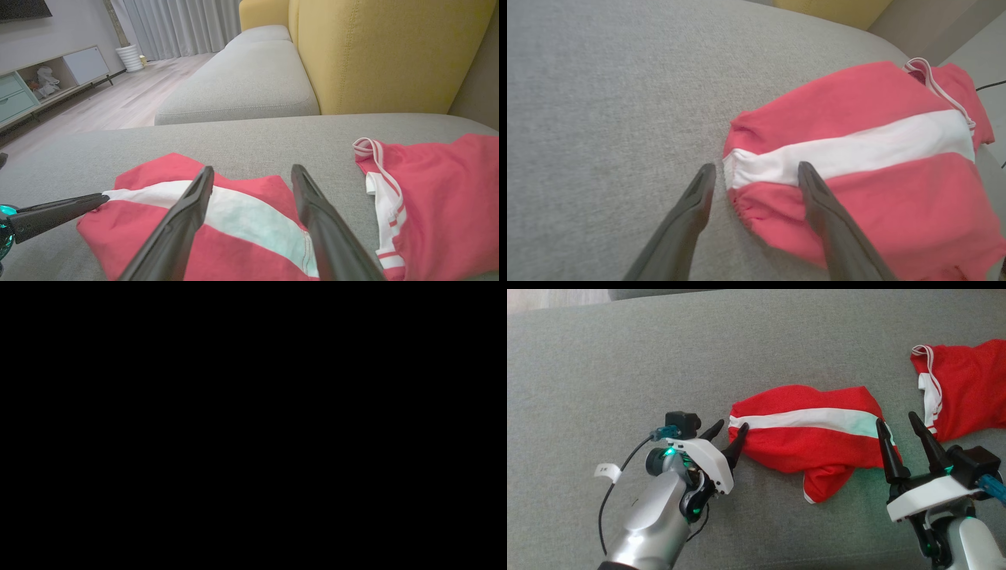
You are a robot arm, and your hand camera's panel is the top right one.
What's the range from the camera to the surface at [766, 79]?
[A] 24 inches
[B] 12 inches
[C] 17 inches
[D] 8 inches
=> [D] 8 inches
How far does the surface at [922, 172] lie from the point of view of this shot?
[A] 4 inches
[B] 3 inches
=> [A] 4 inches
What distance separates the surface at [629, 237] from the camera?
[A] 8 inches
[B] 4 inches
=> [B] 4 inches
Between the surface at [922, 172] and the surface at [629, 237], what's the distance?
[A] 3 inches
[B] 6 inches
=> [B] 6 inches
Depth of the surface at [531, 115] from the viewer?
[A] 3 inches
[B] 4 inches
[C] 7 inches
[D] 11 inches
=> [B] 4 inches
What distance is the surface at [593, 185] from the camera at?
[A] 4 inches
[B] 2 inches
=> [A] 4 inches
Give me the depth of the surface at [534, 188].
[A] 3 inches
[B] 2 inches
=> [A] 3 inches
